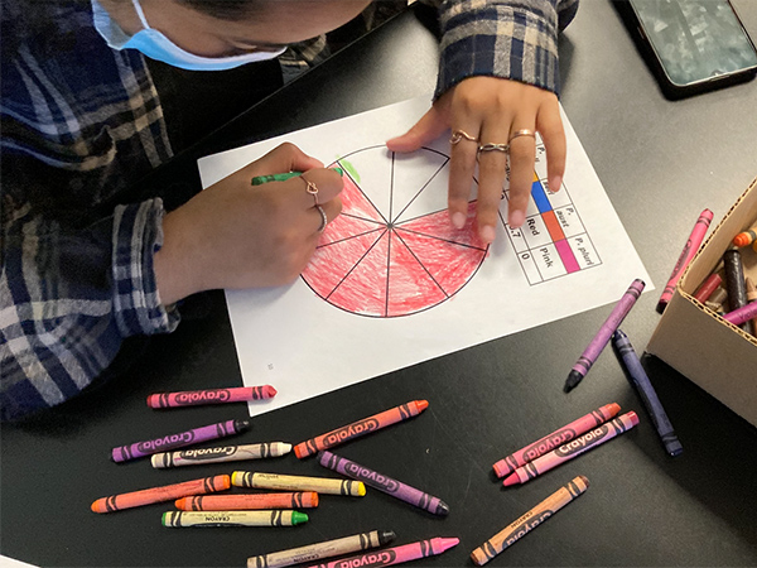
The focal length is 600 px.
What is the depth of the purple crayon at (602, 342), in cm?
60.4
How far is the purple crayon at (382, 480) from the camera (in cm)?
54.8
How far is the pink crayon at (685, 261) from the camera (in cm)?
64.0
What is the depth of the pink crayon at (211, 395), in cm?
58.7
